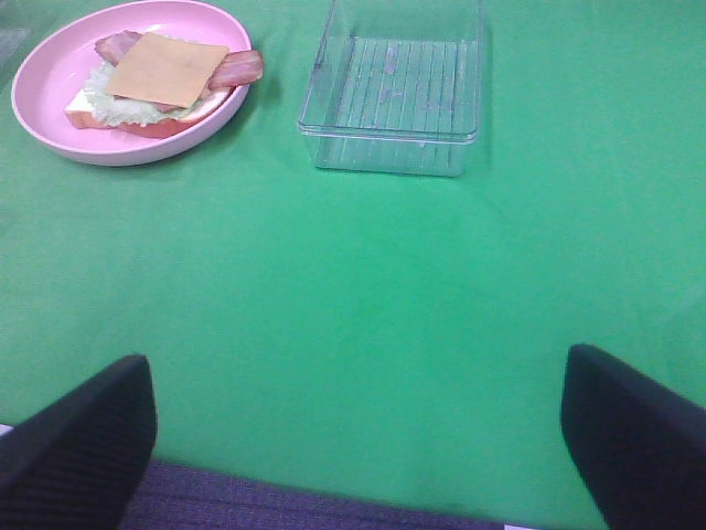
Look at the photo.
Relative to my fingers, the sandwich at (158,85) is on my left.
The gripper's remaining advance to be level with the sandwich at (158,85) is 35 centimeters.
